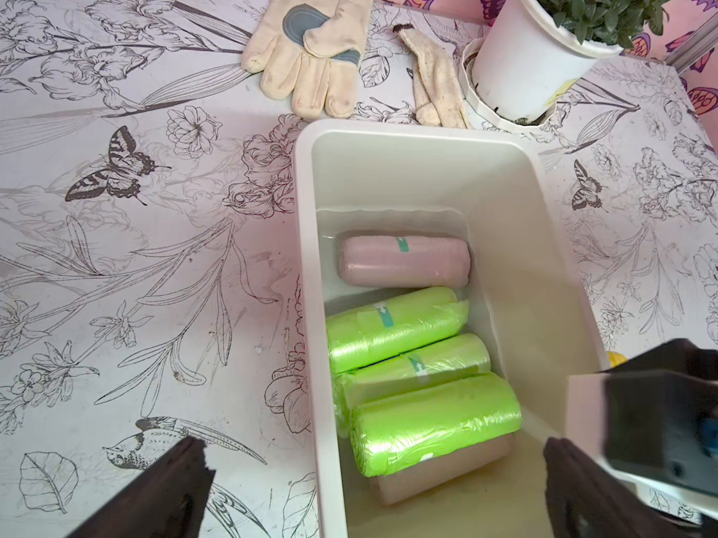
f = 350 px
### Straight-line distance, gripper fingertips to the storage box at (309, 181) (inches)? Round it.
about 7 inches

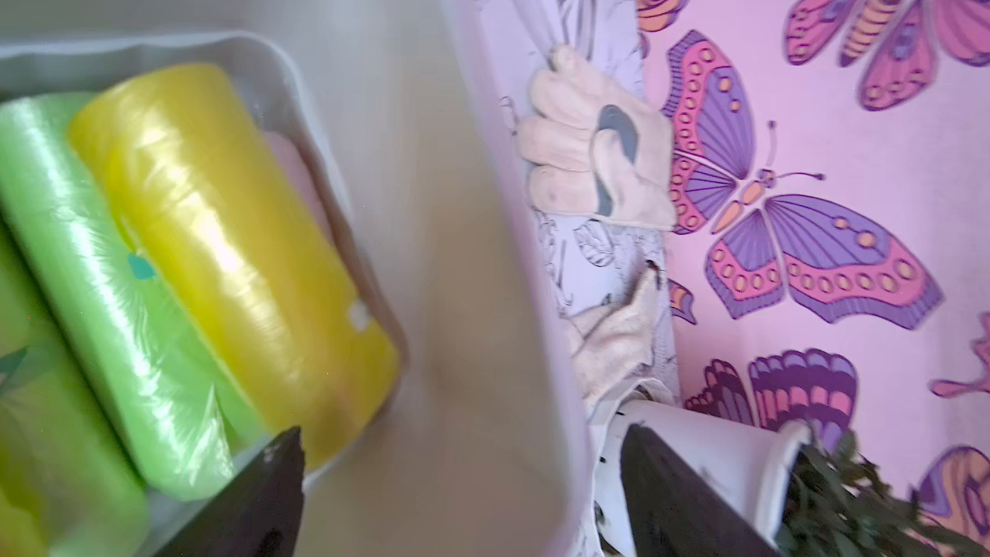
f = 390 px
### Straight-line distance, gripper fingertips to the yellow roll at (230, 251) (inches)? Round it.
about 4 inches

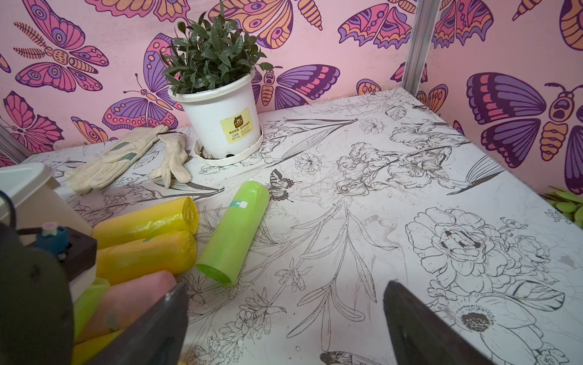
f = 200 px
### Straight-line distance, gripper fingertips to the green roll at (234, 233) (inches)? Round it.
about 7 inches

